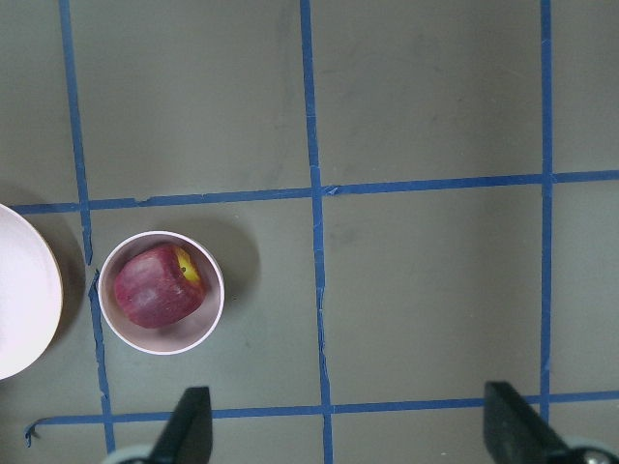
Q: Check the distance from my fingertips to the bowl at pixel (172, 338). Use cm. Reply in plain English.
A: Measured from the fingertips, the bowl at pixel (172, 338) is 31.8 centimetres away.
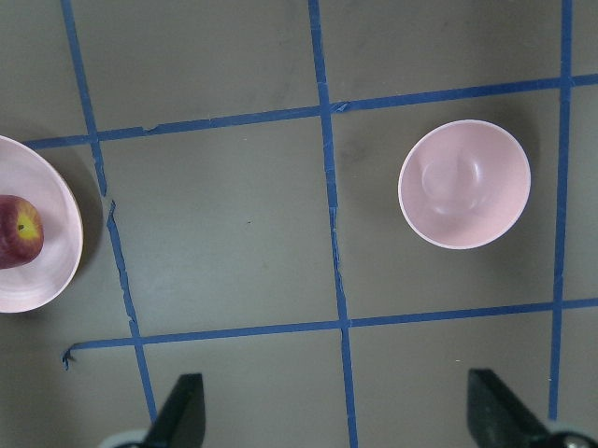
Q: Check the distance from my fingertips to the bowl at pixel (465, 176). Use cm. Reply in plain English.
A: Measured from the fingertips, the bowl at pixel (465, 176) is 33.9 centimetres away.
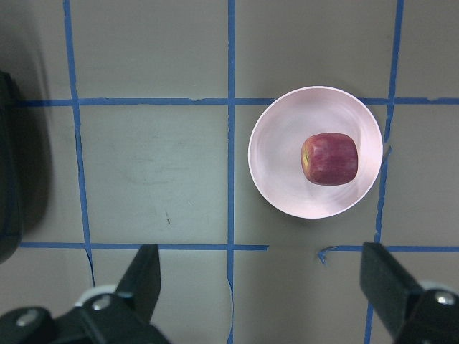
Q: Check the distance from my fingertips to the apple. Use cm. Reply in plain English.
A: Measured from the fingertips, the apple is 31.1 centimetres away.
